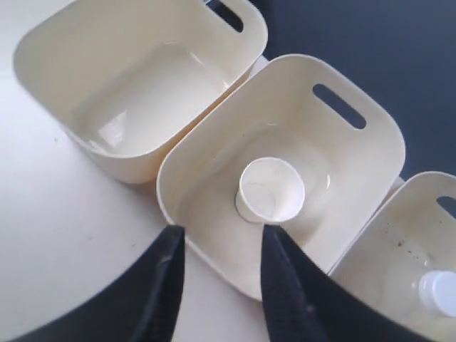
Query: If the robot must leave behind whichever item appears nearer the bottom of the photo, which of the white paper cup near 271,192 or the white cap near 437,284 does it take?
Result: The white paper cup
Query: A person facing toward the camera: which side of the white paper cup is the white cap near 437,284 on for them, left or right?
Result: Left
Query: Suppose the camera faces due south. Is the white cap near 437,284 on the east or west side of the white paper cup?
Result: West
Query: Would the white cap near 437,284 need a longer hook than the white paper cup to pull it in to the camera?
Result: No
